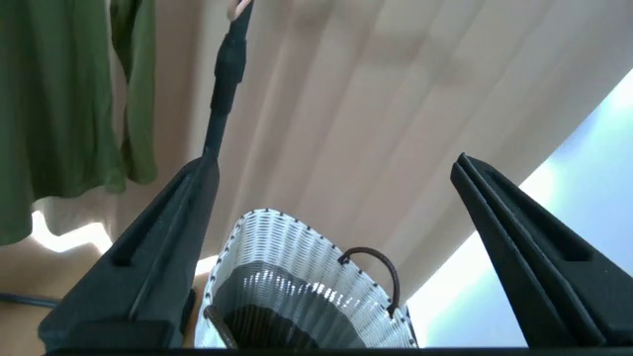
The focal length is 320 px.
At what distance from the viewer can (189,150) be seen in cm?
79.3

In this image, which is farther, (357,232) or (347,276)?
(357,232)

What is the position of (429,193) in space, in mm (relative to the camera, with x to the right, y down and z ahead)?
(295, 39, 822)

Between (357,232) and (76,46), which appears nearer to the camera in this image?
(76,46)

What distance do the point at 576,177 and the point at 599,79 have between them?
203 mm

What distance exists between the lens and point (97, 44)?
20.73 inches

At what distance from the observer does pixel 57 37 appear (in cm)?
48.7

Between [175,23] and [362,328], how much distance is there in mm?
694

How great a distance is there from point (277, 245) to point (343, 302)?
0.636ft

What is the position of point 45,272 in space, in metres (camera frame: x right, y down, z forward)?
(-0.654, 0.230, 0.775)

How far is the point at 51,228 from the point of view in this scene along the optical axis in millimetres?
840

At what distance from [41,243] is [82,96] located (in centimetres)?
48.4

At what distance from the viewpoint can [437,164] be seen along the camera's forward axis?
0.775m

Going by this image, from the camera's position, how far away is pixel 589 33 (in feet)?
1.895

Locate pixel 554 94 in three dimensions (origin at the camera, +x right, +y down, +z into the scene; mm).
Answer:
(483, -168, 641)

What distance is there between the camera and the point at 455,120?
0.707m

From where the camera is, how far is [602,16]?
56.3 centimetres

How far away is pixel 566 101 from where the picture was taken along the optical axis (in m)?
0.647

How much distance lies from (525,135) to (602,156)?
0.147m

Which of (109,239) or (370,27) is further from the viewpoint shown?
(109,239)

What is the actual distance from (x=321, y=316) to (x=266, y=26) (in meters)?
0.626
